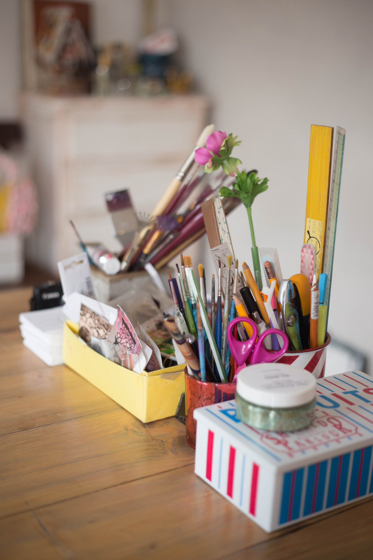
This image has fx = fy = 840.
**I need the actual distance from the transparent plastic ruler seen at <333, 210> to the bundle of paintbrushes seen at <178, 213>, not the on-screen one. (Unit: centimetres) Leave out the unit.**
31.7

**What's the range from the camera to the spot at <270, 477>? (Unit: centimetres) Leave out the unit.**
75.4

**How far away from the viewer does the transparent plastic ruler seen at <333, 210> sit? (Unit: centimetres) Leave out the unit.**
92.4

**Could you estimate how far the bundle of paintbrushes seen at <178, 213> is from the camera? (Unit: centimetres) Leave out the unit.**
118.9

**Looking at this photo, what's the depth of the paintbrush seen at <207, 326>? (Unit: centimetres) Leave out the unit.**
85.6

